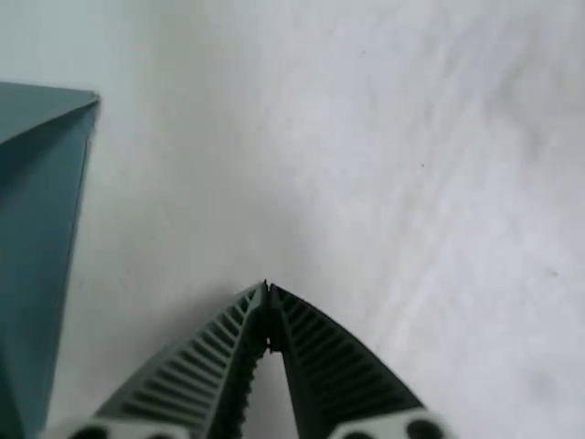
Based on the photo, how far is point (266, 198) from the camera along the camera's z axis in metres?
0.145

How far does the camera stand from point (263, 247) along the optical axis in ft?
0.473

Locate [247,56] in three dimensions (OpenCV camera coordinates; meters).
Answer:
(-0.017, -0.059, 0.148)

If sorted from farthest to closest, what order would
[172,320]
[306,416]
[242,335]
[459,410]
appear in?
[172,320] > [459,410] > [242,335] > [306,416]

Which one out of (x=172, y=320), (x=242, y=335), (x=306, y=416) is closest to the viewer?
(x=306, y=416)

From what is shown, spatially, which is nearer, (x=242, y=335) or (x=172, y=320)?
(x=242, y=335)

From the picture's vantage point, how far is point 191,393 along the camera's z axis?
0.278ft

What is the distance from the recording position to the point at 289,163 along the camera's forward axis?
0.143m

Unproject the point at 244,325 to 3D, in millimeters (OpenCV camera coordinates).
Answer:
(-13, 27, 107)

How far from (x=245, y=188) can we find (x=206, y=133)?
0.026 metres

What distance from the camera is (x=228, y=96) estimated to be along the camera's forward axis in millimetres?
150

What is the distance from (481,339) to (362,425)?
0.069 m

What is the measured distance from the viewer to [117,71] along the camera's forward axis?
0.162 meters

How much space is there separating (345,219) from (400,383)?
6.1 cm

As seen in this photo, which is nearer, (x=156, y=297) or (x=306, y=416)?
(x=306, y=416)

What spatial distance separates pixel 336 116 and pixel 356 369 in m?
0.083

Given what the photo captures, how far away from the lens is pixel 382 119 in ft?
0.445

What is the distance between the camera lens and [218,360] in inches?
3.72

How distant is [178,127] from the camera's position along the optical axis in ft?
0.506

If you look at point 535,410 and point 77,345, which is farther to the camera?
point 77,345

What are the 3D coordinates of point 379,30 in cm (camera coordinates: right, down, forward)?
(2.9, -6.2, 13.7)

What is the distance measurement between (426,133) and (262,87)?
59 millimetres

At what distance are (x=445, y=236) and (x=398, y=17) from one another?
0.238ft
